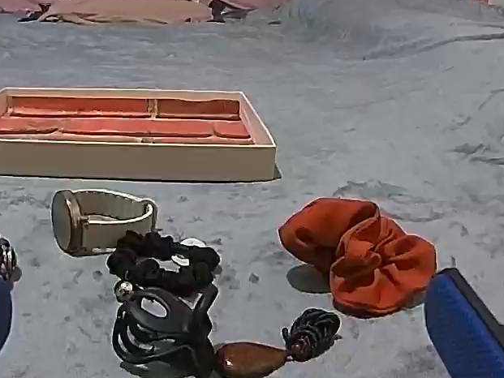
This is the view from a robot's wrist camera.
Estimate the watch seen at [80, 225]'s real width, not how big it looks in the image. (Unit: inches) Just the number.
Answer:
3.0
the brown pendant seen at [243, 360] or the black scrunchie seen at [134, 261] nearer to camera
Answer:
brown pendant
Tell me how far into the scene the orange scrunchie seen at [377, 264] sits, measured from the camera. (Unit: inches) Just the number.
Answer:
11.5
